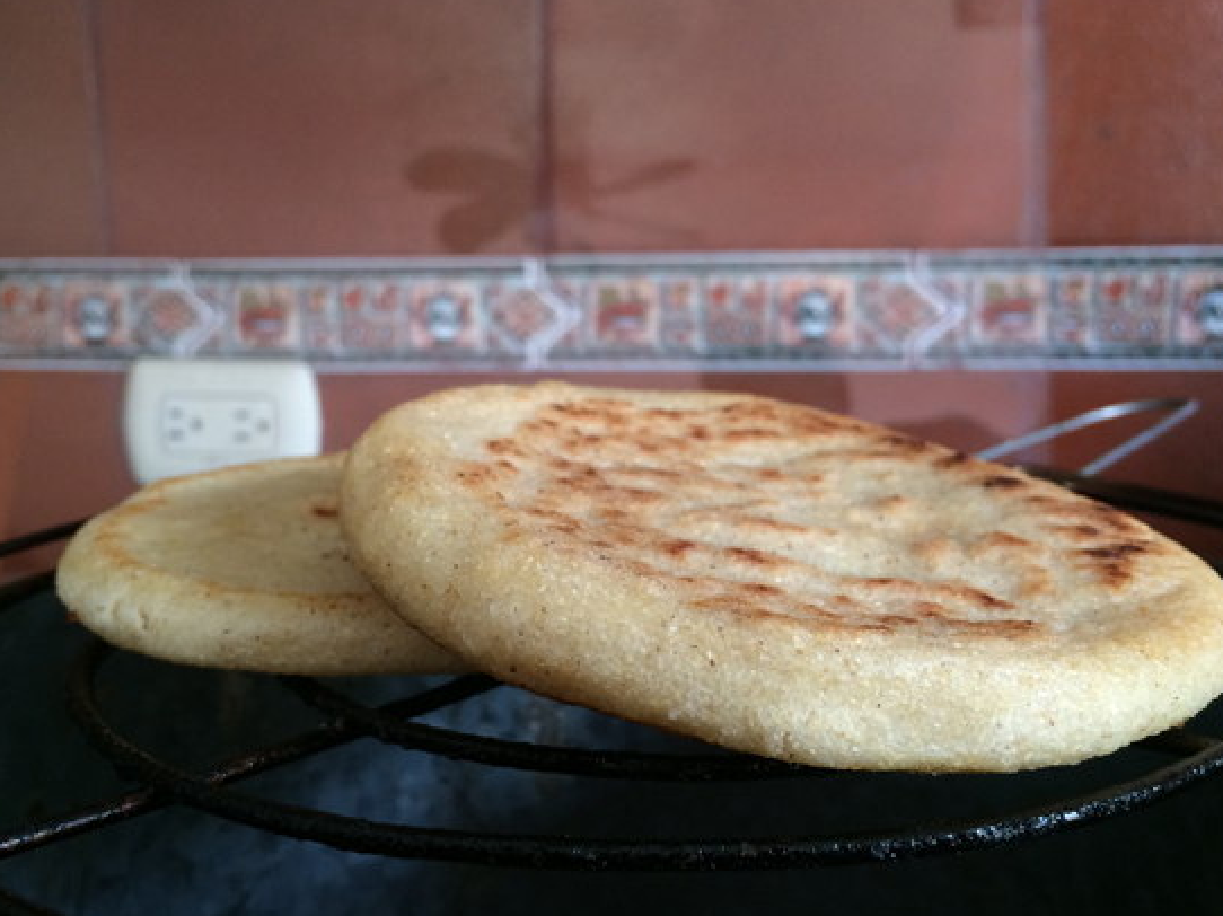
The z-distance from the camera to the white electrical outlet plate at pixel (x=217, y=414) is 80.4 cm.
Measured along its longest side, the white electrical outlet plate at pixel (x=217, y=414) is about 11.3 cm.
